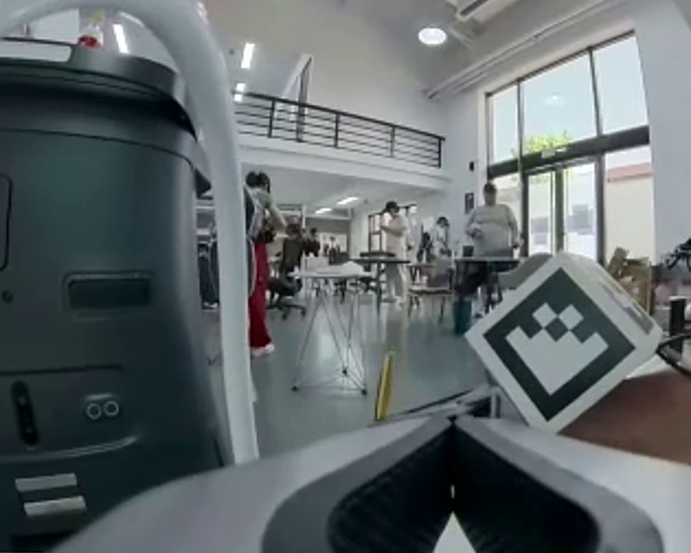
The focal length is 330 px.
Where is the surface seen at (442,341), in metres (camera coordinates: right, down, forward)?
(0.803, 0.566, 2.731)

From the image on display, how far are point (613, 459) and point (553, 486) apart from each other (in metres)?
0.019

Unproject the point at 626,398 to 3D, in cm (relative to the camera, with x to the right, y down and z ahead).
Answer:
(14.3, 7.0, 12.9)

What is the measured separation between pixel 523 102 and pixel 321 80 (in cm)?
358.0

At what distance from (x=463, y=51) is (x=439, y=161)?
222.9 centimetres

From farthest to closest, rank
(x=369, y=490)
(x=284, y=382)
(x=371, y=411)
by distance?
(x=284, y=382)
(x=371, y=411)
(x=369, y=490)

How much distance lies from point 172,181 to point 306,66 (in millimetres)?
5837

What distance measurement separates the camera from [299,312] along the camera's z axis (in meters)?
4.335

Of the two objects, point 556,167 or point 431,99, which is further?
point 431,99

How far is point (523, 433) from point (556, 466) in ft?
0.068

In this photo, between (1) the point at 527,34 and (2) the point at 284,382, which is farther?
(1) the point at 527,34

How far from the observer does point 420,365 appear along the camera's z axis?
2.198 metres

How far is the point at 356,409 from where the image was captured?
1.608m

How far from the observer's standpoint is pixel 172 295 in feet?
1.726

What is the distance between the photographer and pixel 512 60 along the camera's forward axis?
4421 millimetres

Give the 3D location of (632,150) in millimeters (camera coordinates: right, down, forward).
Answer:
(3772, -1733, 3163)

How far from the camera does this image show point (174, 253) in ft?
1.743

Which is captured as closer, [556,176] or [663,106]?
[663,106]

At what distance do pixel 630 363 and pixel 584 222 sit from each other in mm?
5263

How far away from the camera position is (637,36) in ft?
8.201

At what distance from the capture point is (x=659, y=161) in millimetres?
2635

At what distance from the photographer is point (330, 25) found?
4921 mm

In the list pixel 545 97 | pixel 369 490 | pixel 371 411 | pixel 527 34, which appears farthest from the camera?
pixel 545 97
